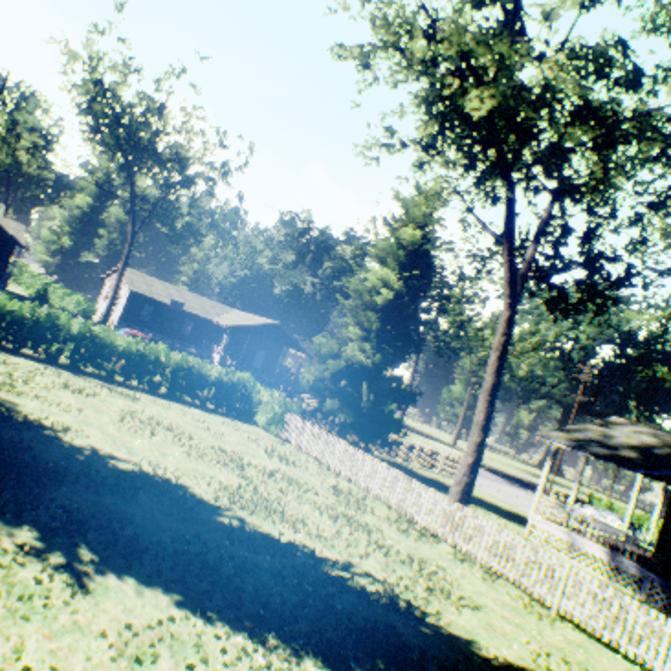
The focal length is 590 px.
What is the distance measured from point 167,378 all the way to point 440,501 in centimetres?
1417

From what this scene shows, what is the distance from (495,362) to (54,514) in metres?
16.6

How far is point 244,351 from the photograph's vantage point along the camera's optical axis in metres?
62.4

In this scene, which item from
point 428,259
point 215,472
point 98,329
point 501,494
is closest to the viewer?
point 215,472

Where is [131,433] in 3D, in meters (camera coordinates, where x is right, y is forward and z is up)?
(-6.40, 17.74, -3.02)

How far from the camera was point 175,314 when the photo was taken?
62.2m

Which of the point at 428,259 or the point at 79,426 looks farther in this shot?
the point at 428,259

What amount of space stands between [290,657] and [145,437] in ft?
35.3

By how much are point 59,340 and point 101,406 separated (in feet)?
22.1

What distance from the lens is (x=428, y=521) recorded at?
21002 mm

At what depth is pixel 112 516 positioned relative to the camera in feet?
35.8

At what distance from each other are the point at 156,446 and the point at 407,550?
781 cm

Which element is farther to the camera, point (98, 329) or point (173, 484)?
point (98, 329)

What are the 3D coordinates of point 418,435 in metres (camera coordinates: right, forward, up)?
(9.77, 77.52, -12.19)

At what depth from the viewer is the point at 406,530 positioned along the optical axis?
788 inches

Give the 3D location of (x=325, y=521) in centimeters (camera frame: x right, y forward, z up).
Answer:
(-42, 1703, -512)

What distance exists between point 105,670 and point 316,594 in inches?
209

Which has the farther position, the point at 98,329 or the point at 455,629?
the point at 98,329

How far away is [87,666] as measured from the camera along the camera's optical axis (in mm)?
6534

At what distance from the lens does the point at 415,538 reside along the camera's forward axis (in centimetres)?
1955

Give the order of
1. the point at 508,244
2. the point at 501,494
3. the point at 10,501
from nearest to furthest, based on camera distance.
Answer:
the point at 10,501
the point at 508,244
the point at 501,494

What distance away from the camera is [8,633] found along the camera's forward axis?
642cm

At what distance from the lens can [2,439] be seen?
12.4m
